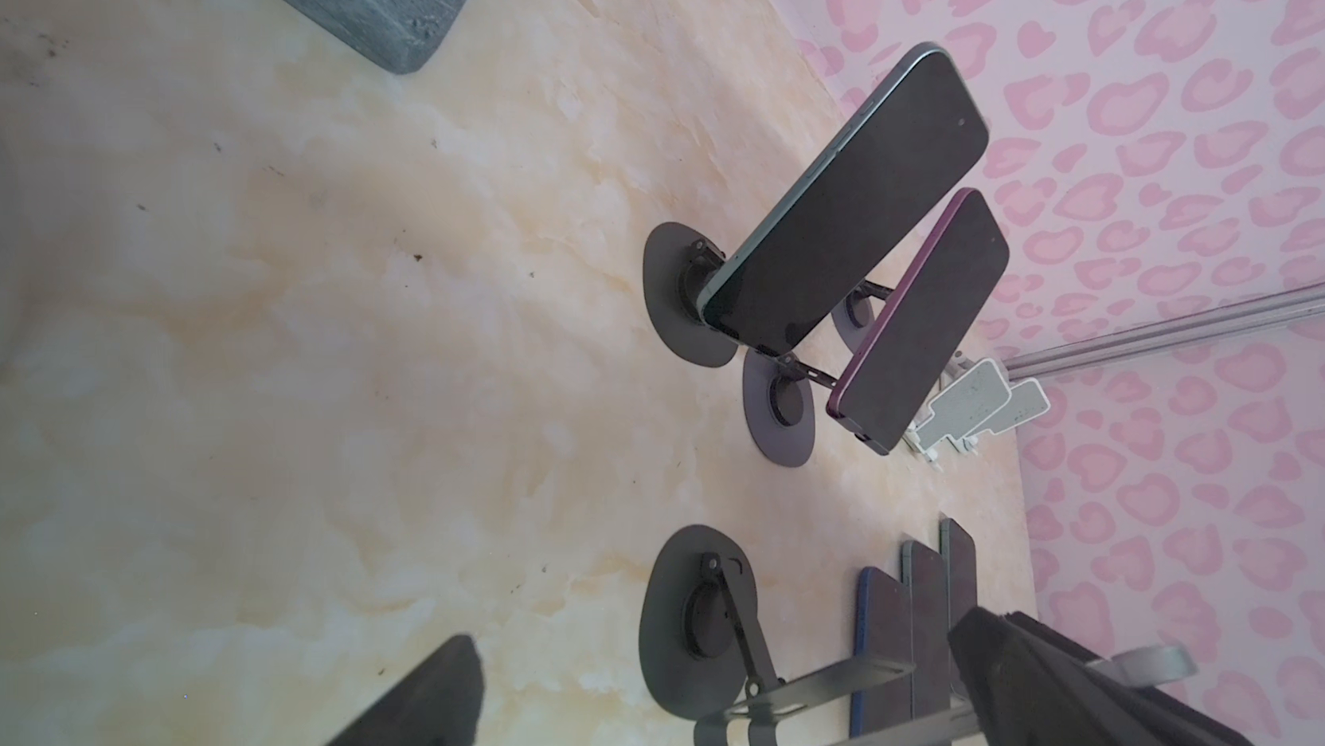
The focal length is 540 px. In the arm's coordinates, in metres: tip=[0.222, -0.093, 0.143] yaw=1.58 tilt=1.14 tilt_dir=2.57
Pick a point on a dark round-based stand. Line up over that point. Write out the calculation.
Dark round-based stand: at (680, 260)
Spot straight below the gripper: (406, 643)
Offset right in the picture ≈ 0.108 m
Offset up in the picture ≈ 0.186 m
Picture right, in the arm's axes = (cos(yaw), sin(yaw)) = (cos(1.58), sin(1.58)) = (-0.009, 1.000)
Picture up, in the arm's axes = (-sin(yaw), cos(yaw)) = (-1.000, -0.009)
Move = offset right * picture right + offset up * picture up = 0.108 * (-0.009, 1.000) + 0.186 * (-1.000, -0.009) = (-0.187, 0.106) m
Goal = tip + move = (0.222, -0.093) + (-0.187, 0.106) = (0.035, 0.013) m
Distance to move = sqrt((-0.187)^2 + 0.106^2) = 0.215 m
Lined up before moving (within 0.02 m)? 0.215 >= 0.02, so no
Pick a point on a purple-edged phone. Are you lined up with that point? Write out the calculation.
Purple-edged phone: at (956, 270)
Spot straight below the gripper: (406, 643)
Offset right in the picture ≈ 0.212 m
Offset up in the picture ≈ 0.178 m
Picture right, in the arm's axes = (cos(yaw), sin(yaw)) = (cos(1.58), sin(1.58)) = (-0.009, 1.000)
Picture up, in the arm's axes = (-sin(yaw), cos(yaw)) = (-1.000, -0.009)
Move = offset right * picture right + offset up * picture up = 0.212 * (-0.009, 1.000) + 0.178 * (-1.000, -0.009) = (-0.180, 0.210) m
Goal = tip + move = (0.222, -0.093) + (-0.180, 0.210) = (0.042, 0.117) m
Distance to move = sqrt((-0.180)^2 + 0.210^2) = 0.277 m
Lined up (within 0.02 m)? 0.277 >= 0.02, so no
